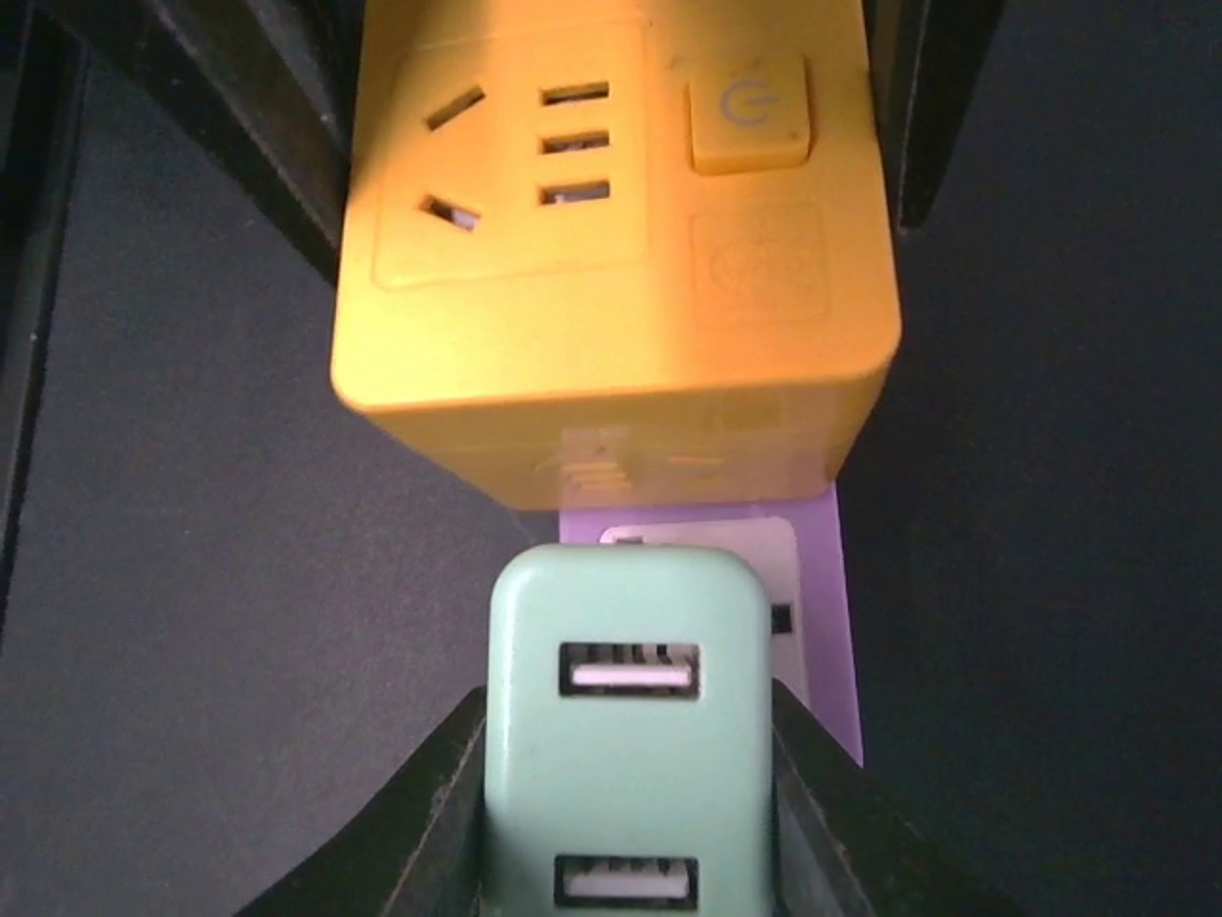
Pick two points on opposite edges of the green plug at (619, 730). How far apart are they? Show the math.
True size ≈ 2.6 cm
Edge pixels: (485, 730), (772, 730)
Size in the image = 772 - 485 = 287 px
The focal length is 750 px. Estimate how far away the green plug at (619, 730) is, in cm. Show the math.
Depth = focal length × true size / size in the image = 750 × 2.6 / 287 = 6.8 cm
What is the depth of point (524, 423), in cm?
8.4
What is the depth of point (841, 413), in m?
0.079
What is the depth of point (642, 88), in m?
0.081
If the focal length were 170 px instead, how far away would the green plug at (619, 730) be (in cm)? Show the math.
Depth = focal length × true size / size in the image = 170 × 2.6 / 287 = 1.5 cm
